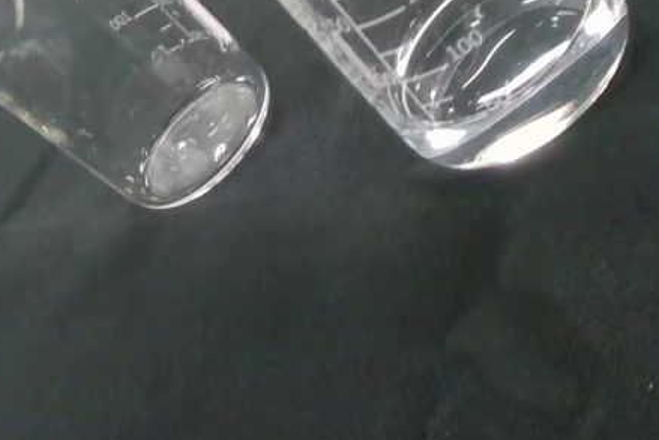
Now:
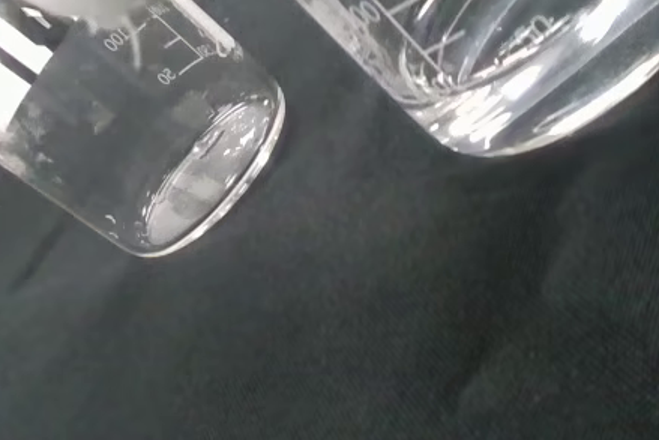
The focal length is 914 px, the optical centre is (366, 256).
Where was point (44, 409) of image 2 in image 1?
[73, 329]
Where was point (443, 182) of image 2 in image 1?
[420, 184]
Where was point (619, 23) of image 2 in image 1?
[552, 97]
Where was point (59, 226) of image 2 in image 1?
[42, 163]
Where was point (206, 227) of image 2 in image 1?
[207, 189]
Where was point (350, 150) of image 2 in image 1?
[337, 144]
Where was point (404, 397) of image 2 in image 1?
[403, 338]
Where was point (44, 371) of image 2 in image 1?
[63, 298]
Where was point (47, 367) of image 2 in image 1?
[66, 294]
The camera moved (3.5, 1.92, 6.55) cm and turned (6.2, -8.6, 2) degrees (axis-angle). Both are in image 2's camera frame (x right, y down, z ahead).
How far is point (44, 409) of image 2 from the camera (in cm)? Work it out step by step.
Match in image 1: (73, 329)
Lens distortion: small
With the camera's turn undone = (73, 329) rotated by (-6.2, 8.6, -2) degrees = (220, 433)
Parallax in x = 220 - 44 = 176 px
Pixels from centre = 220 - 366 = -146 px
Depth = (focal length * move right - pixels from centre * move ahead) / parallax = (914 * 3.5 - (-146) * 6.55) / 176 = (3199 - (-956.3)) / 176 = 4155.3 / 176 = 23.6 cm
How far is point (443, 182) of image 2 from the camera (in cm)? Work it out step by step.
Match in image 1: (420, 184)
Lens distortion: small
With the camera's turn undone = (420, 184) rotated by (-6.2, 8.6, -2) degrees = (559, 278)
Parallax in x = 559 - 443 = 116 px
Pixels from centre = 559 - 366 = 193 px
Depth = (focal length * move right - pixels from centre * move ahead) / parallax = (914 * 3.5 - 193 * 6.55) / 116 = (3199 - 1264.15) / 116 = 1934.85 / 116 = 16.7 cm
